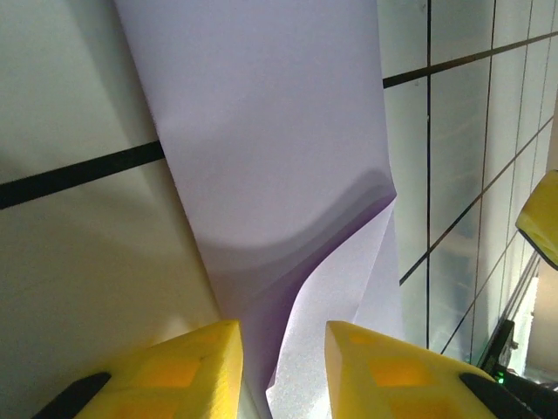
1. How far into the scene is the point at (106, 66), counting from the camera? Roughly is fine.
7 cm
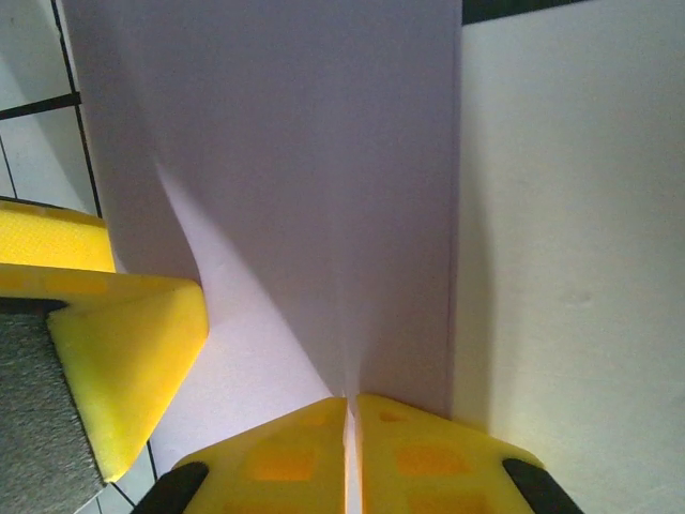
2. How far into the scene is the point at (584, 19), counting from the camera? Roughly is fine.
5 cm
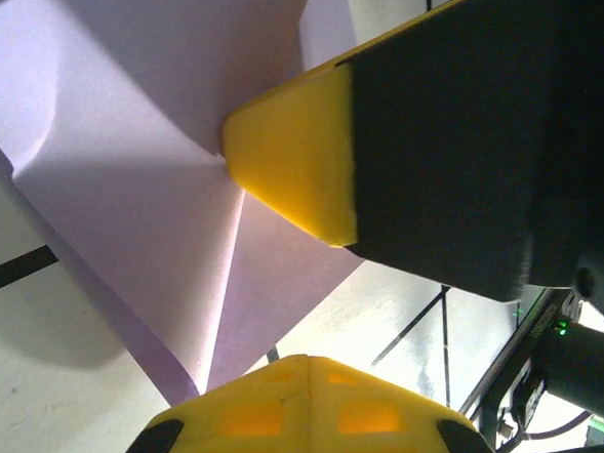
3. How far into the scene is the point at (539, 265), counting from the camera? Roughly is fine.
8 cm
